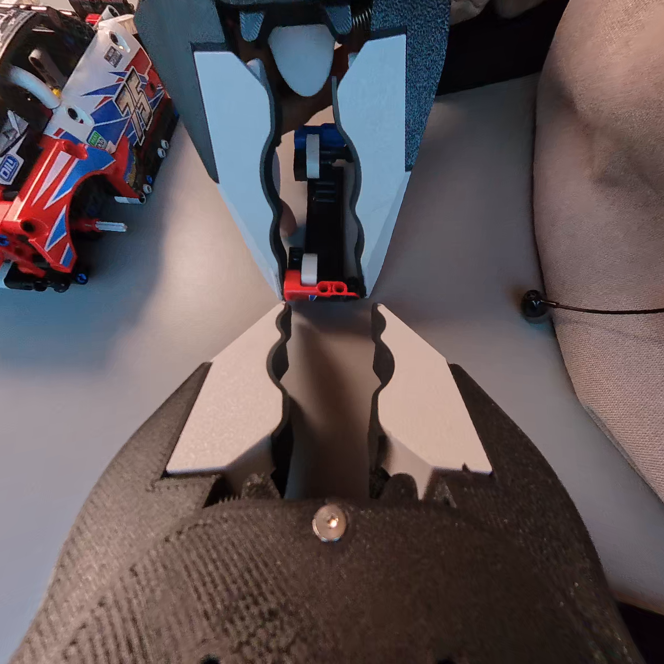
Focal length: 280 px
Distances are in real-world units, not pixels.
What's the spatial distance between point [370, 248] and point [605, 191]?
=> Around 12.8 cm
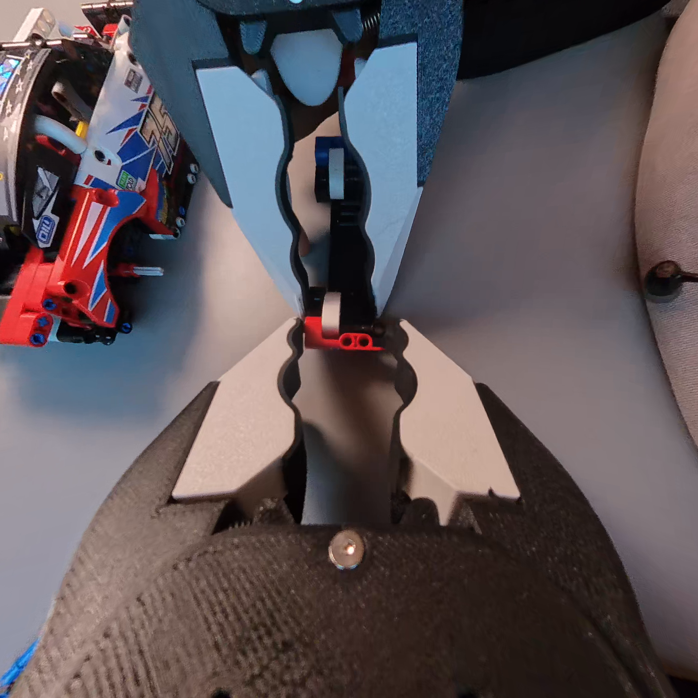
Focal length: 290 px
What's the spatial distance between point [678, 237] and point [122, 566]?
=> Around 22.2 cm
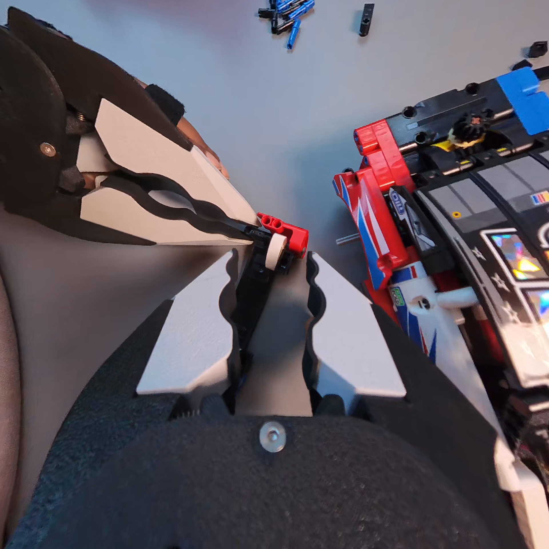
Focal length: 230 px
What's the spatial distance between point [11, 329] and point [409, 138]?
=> Around 32.5 cm
